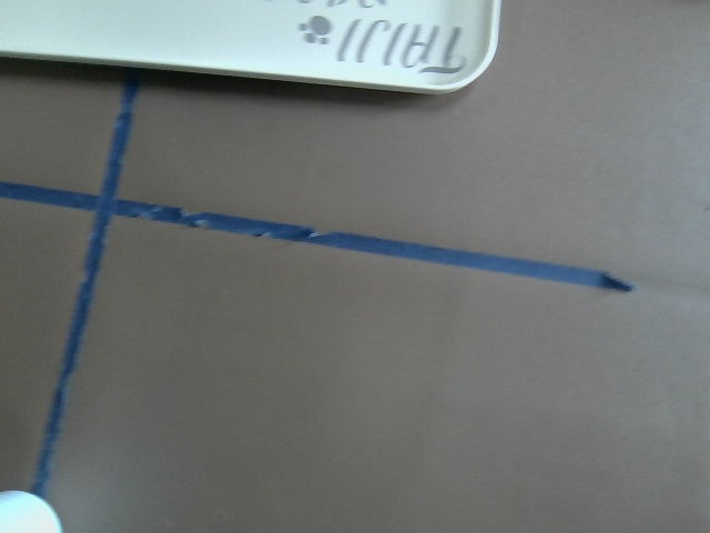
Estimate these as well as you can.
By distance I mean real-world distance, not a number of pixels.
(1) The spot at (402, 395) is how far from the spot at (148, 112)?
Solution: 232mm.
(2) Tell me the distance between the spot at (181, 31) and the spot at (301, 432).
Solution: 257mm.
(3) Please tell me the depth of the spot at (513, 375) as seen from the camera.
Solution: 302mm.
